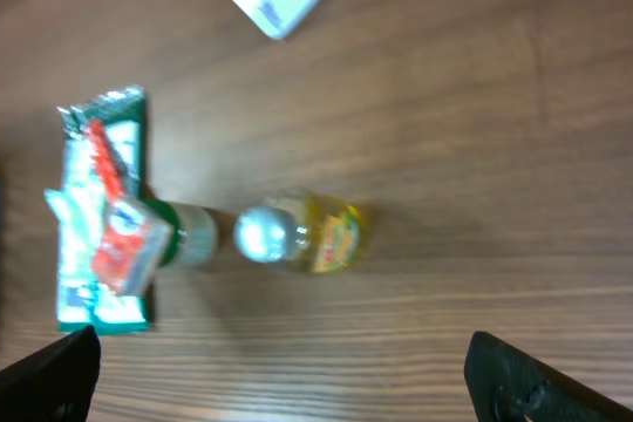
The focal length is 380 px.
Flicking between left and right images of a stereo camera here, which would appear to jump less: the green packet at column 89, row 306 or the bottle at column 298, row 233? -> The green packet
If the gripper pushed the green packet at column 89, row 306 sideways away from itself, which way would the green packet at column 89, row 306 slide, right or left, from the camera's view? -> Left
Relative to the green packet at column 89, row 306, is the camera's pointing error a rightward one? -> Yes
